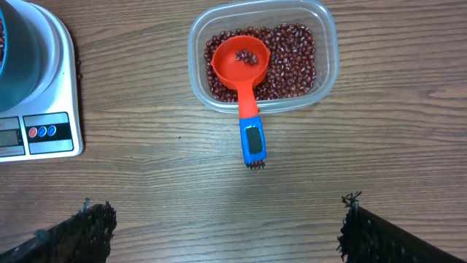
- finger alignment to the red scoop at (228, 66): 1 cm to the left / 2 cm up
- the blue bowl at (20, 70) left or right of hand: left
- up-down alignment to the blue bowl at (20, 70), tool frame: 2 cm up
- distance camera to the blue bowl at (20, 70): 26 cm
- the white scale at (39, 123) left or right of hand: left
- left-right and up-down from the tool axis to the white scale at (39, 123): 27 cm to the left / 6 cm down
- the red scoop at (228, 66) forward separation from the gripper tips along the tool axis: 23 cm
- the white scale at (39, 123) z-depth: 33 cm
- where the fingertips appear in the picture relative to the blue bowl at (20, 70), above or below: below
